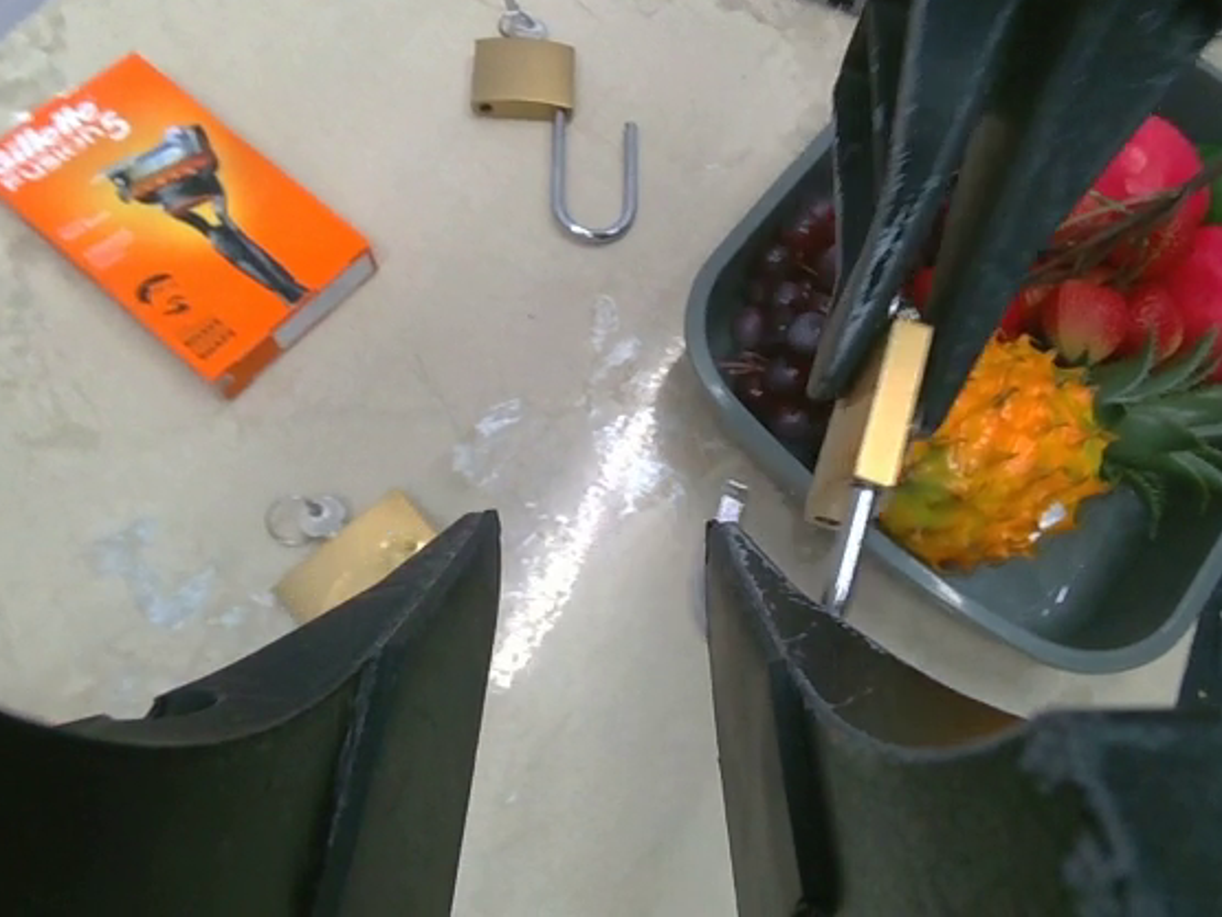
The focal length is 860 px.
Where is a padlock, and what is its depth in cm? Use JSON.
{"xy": [524, 75], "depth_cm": 47.6}
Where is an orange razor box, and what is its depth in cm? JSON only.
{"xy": [157, 201], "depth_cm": 41.5}
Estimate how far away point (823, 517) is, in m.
0.17
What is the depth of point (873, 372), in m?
0.15
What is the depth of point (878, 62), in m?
0.17
